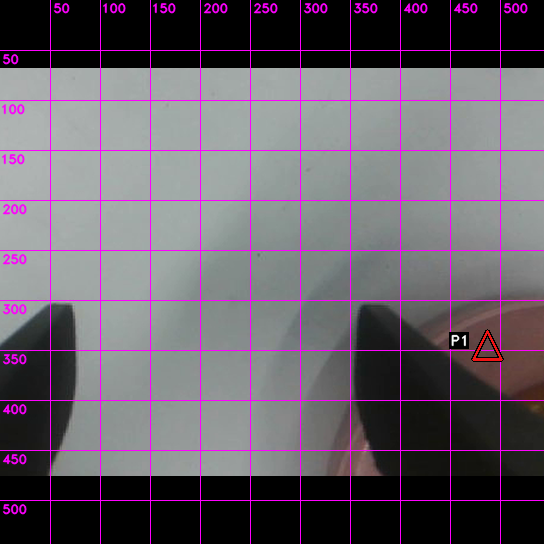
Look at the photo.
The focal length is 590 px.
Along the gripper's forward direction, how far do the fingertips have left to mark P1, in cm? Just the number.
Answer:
14.7
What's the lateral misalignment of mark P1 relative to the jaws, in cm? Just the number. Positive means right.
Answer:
13.6
